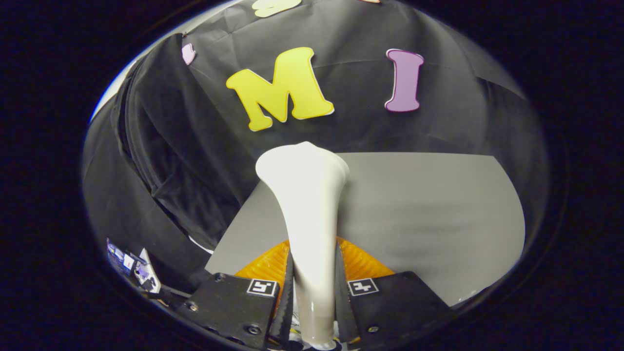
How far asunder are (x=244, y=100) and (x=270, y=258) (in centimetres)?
59.1

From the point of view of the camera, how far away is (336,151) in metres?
0.637

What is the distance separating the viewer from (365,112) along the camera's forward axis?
0.509 meters

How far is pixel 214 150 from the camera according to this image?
0.707 ft

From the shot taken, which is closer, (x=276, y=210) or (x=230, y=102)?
(x=276, y=210)

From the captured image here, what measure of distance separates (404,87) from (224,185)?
0.638 metres

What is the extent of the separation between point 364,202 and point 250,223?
185 millimetres

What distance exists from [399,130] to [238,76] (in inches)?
26.05

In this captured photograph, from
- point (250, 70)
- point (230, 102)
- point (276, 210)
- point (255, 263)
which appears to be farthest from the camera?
point (230, 102)

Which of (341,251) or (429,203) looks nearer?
(341,251)

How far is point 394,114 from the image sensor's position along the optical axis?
504 millimetres

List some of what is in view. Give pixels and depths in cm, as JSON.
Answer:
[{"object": "white garment steamer", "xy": [304, 204], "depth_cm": 13.3}]

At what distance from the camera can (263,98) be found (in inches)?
18.17

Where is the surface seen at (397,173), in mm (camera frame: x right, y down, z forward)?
(141, -16, 253)

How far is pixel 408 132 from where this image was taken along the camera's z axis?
0.554 metres

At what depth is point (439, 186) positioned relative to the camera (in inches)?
8.13

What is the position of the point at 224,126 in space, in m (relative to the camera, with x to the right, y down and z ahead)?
(-0.153, -0.107, 0.220)

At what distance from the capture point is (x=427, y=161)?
25.8 centimetres
